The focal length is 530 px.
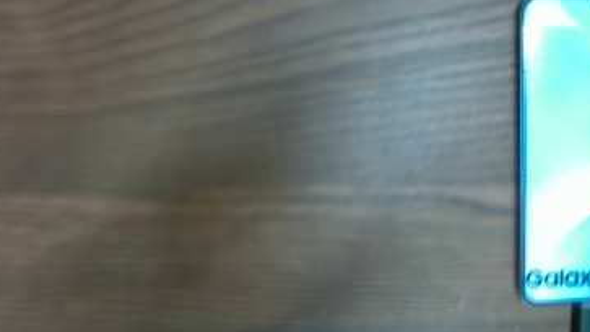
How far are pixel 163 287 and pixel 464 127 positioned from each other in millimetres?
174

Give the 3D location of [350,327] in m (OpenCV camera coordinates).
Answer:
(0.029, 0.085, 0.271)

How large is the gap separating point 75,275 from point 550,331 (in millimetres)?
249

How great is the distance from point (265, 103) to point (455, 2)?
0.11m

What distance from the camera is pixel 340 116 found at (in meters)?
0.27

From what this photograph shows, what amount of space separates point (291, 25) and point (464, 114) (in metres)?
0.10

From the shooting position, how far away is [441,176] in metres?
0.27

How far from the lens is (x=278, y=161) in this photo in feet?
0.89

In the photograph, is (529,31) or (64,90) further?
(64,90)

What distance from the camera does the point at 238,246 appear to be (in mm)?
272

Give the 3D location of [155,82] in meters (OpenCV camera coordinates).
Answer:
(-0.068, -0.041, 0.273)

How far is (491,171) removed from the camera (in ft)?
0.87

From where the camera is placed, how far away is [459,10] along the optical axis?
0.26m

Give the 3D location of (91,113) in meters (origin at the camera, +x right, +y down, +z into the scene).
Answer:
(-0.099, -0.026, 0.275)

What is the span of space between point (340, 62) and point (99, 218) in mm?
144

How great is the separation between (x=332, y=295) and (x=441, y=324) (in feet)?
0.20

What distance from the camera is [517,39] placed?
0.26 metres

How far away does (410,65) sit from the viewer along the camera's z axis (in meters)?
0.27

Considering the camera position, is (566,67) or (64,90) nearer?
(566,67)

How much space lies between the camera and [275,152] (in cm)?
27.0
